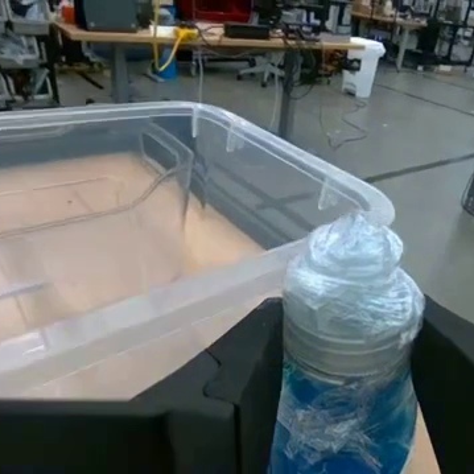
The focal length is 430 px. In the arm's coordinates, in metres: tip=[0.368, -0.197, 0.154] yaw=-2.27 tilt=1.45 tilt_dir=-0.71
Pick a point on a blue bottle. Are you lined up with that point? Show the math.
Blue bottle: at (350, 398)
Going straight down, the gripper lands at: (340, 311)
Error right in the image ≈ 0.001 m
Error up in the image ≈ -0.021 m
Image right, in the arm's axes = (cos(yaw), sin(yaw)) = (cos(-2.27), sin(-2.27)) = (-0.644, -0.765)
Image up, in the arm's axes = (-sin(yaw), cos(yaw)) = (0.765, -0.644)
Move = error right · image right + error up · image up = 0.001 · (-0.644, -0.765) + (-0.021) · (0.765, -0.644) = (-0.017, 0.013) m
Goal = tip + move = (0.368, -0.197) + (-0.017, 0.013) = (0.351, -0.184) m
Length of the move = √((-0.017)² + 0.013²) = 0.021 m
Lined up (within 0.02 m)? 0.021 ≥ 0.02, so no
